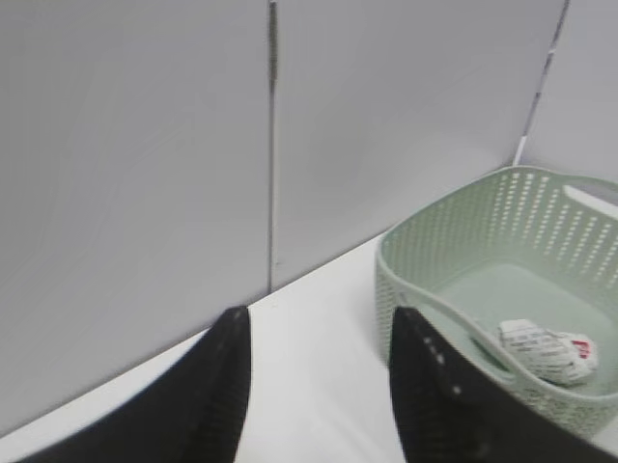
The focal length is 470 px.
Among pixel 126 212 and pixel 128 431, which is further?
pixel 126 212

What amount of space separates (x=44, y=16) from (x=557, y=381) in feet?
1.15

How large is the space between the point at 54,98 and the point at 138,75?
3.9 cm

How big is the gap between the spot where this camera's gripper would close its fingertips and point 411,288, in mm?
161

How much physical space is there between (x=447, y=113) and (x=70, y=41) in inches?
13.44

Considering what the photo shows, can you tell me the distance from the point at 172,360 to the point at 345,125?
0.21 m

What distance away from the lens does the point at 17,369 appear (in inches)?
10.09

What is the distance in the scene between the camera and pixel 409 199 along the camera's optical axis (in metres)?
0.48

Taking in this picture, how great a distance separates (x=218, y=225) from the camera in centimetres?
31.1

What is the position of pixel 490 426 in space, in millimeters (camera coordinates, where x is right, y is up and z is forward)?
(26, -31, 70)

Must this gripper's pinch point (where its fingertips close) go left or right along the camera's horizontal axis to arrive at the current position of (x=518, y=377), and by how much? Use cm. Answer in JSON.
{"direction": "right", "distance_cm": 9.7}

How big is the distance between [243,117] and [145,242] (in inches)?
3.70

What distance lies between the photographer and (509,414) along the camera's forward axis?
2.89 inches

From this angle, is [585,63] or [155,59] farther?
[585,63]

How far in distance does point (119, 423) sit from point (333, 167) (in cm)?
31.0

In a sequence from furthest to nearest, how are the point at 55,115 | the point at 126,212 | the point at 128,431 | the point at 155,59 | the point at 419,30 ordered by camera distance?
the point at 419,30 > the point at 126,212 > the point at 155,59 > the point at 55,115 > the point at 128,431

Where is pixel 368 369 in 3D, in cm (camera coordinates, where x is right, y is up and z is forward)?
(4.1, -10.9, 33.3)

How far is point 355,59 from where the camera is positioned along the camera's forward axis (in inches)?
13.07

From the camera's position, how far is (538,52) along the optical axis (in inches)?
20.88

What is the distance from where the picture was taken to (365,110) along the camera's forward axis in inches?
14.35

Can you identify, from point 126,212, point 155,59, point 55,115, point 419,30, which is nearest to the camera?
point 55,115

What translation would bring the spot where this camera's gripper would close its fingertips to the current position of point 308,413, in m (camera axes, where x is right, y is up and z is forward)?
(-0.003, -0.091, 0.184)

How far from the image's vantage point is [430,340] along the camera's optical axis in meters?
0.10

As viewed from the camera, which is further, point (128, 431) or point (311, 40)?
point (311, 40)

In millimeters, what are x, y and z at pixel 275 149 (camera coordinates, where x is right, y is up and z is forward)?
(-22, 43, 317)

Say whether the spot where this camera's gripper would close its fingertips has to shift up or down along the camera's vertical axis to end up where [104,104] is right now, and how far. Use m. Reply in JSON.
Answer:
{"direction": "up", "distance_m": 0.087}

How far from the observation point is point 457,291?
1.311ft
